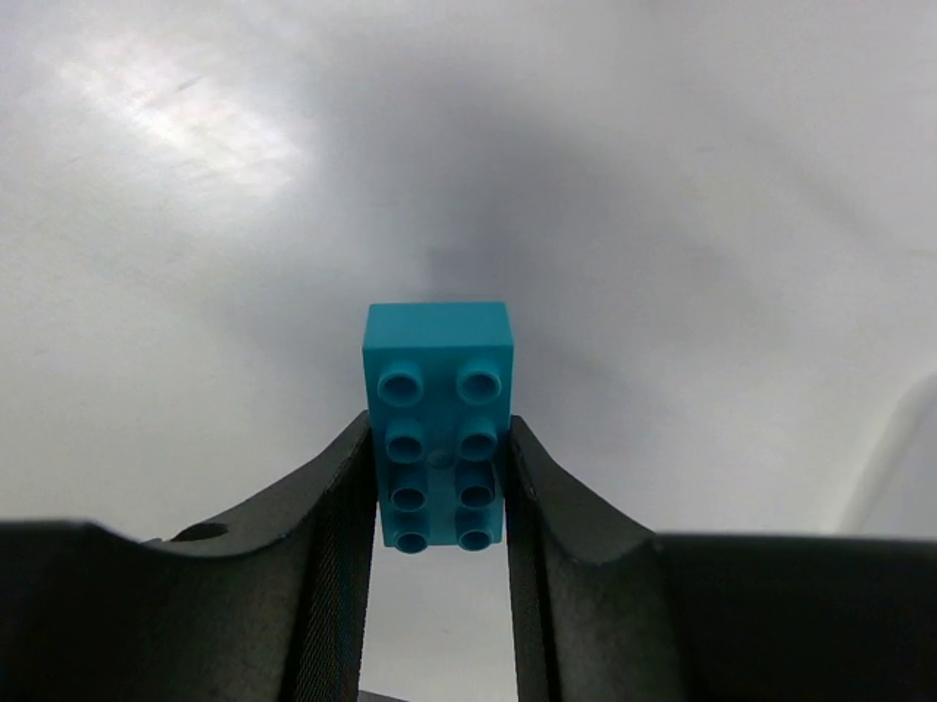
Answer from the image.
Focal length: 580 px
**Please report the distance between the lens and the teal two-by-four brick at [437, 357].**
It's roughly 12.0 centimetres from the lens.

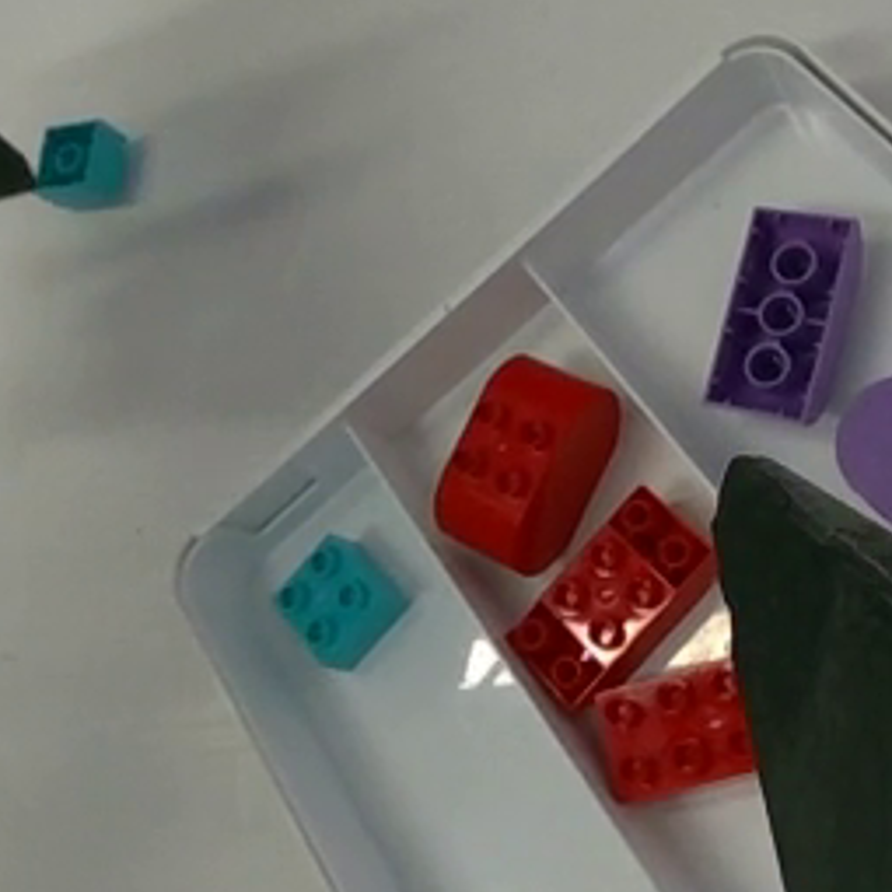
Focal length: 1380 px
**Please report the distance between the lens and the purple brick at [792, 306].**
It's roughly 40.8 centimetres from the lens.

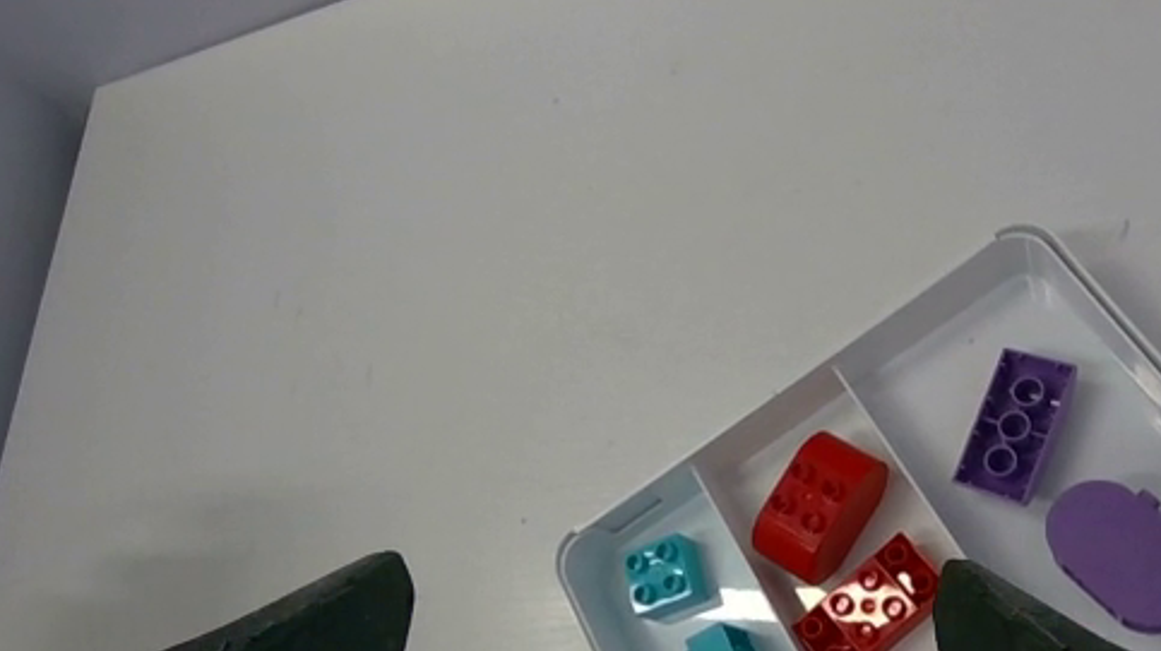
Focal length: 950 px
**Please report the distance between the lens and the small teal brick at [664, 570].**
It's roughly 44.3 centimetres from the lens.

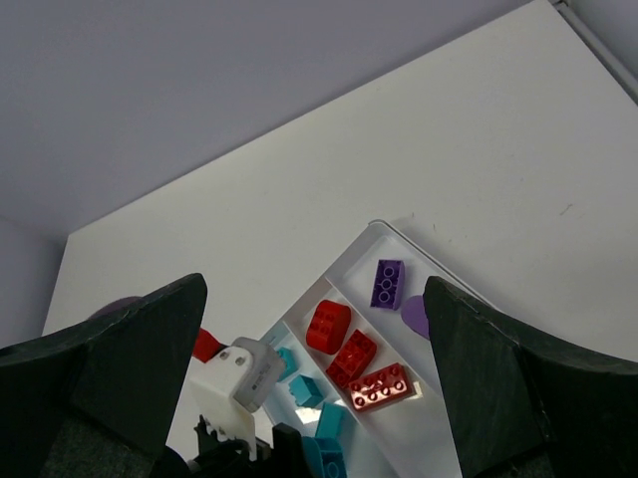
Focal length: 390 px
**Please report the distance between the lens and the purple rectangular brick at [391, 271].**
It's roughly 48.8 centimetres from the lens.

